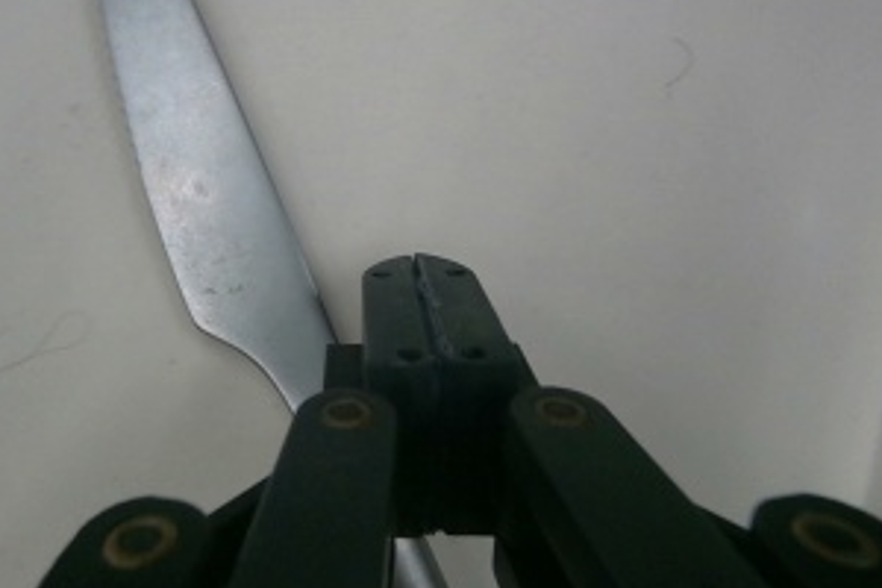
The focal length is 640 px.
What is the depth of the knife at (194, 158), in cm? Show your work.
Physical span ≈ 2.0 cm
Opposite edges: (146, 179), (251, 134)
Span in pixels = √((251 - 146)² + (179 - 134)²) = 114 px
Distance from the camera = focal length × physical span / span in pixels = 640 × 2.0 / 114 = 11.2 cm
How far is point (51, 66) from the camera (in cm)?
11.3
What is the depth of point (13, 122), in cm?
11.1
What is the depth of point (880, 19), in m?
0.137
